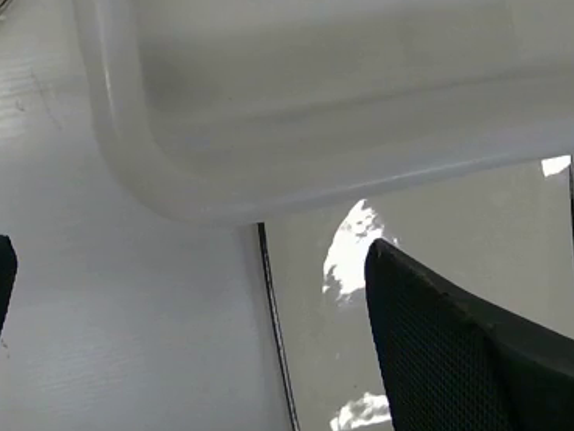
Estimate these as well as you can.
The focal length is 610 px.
The real-world distance between pixel (x=500, y=89) and pixel (x=21, y=77) is approximately 11.5 in.
The z-distance from the camera to pixel (x=445, y=38) is 15.1 in.
The distance from the camera to pixel (x=380, y=8) comes out to 14.3 in.
The camera is separated from pixel (x=91, y=133) by 12.3 in.
